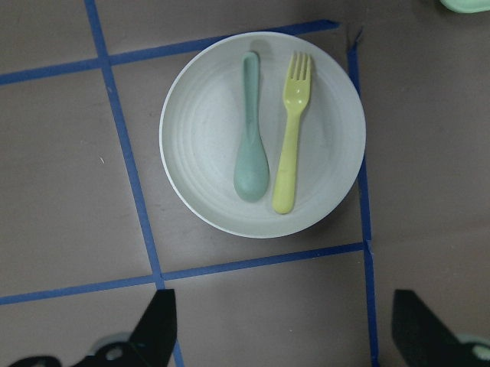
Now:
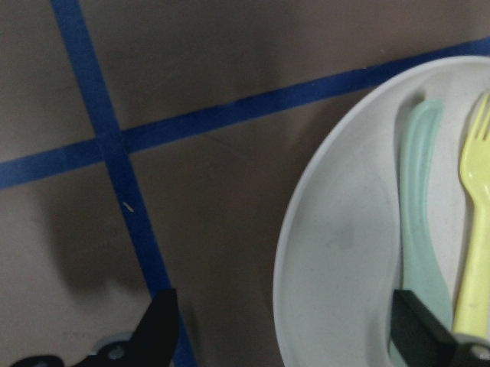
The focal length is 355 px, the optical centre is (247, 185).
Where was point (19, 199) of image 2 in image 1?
[64, 79]
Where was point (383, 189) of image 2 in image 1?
[234, 99]
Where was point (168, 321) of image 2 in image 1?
on the gripper
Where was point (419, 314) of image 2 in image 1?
on the gripper
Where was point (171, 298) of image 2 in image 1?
on the gripper
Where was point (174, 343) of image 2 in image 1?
on the gripper
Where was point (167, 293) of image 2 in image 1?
on the gripper
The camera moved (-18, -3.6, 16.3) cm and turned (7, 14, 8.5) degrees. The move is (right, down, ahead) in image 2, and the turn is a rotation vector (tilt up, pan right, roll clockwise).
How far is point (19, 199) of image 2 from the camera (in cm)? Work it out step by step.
In image 1: (64, 79)
Lens distortion: small
Corrected for the turn = (64, 79) rotated by (-7, -14, -8.5) degrees = (-71, 149)
Parallax in x = -71 − 19 = -90 px
Pixels from centre = -71 − 247 = -318 px
Depth = (focal length × move right − pixels from centre × move ahead) / parallax = (355 × (-18) − (-318) × 16.3) / (-90) = (-6390 − (-5183.4)) / (-90) = -1206.6 / (-90) = 13.4 cm
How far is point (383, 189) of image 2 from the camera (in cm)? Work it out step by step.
In image 1: (234, 99)
Lens distortion: small
Corrected for the turn = (234, 99) rotated by (-7, -14, -8.5) degrees = (136, 151)
Parallax in x = 136 − 383 = -247 px
Pixels from centre = 136 − 247 = -111 px
Depth = (focal length × move right − pixels from centre × move ahead) / parallax = (355 × (-18) − (-111) × 16.3) / (-247) = (-6390 − (-1809.3)) / (-247) = -4580.7 / (-247) = 18.5 cm
